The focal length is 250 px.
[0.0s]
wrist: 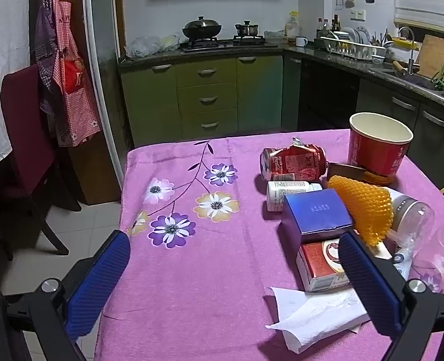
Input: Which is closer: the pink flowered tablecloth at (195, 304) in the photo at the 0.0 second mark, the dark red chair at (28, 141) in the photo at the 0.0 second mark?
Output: pink flowered tablecloth
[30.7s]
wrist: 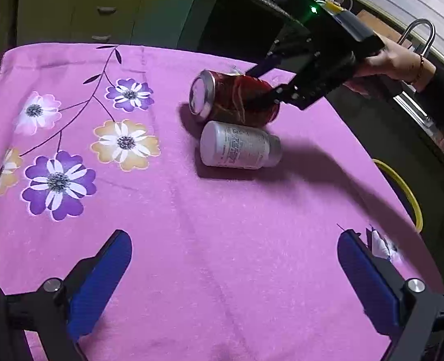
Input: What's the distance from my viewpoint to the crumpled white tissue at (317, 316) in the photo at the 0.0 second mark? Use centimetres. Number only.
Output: 21.5
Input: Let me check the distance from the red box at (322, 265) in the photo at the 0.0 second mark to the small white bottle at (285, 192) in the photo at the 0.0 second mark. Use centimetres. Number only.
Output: 13.4
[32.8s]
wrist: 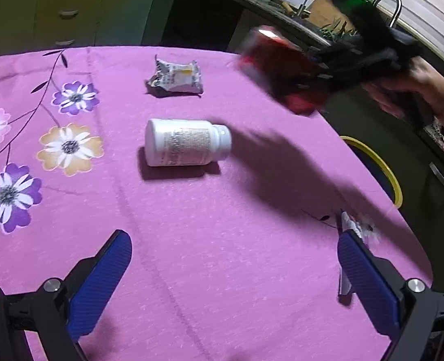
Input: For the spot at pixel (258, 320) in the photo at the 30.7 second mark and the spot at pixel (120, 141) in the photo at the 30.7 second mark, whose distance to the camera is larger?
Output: spot at pixel (120, 141) in the photo at the 30.7 second mark
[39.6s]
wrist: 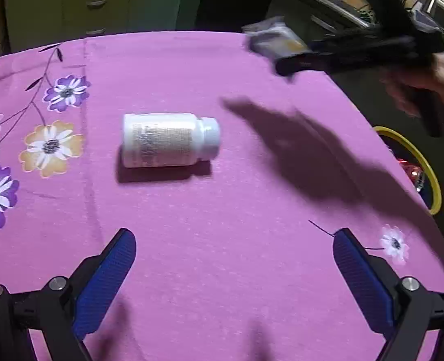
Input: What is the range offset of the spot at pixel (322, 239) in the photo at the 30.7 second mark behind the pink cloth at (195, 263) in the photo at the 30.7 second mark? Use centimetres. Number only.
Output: 6.8
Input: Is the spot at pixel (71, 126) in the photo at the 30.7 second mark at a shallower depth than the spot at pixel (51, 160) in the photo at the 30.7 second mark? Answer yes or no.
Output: No
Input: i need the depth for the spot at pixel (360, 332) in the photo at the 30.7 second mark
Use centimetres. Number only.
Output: 20.1
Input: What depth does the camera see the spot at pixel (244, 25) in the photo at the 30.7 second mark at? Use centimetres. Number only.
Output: 121.2
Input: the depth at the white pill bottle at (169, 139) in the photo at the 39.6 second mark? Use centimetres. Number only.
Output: 20.0
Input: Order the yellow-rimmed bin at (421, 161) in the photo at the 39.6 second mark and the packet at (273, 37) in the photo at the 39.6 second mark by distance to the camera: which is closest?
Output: packet
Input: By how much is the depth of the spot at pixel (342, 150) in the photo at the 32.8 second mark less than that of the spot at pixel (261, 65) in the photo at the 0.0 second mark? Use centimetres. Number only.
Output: 136.7
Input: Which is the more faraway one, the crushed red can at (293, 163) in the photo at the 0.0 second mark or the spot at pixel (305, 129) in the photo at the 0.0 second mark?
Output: spot at pixel (305, 129) in the photo at the 0.0 second mark
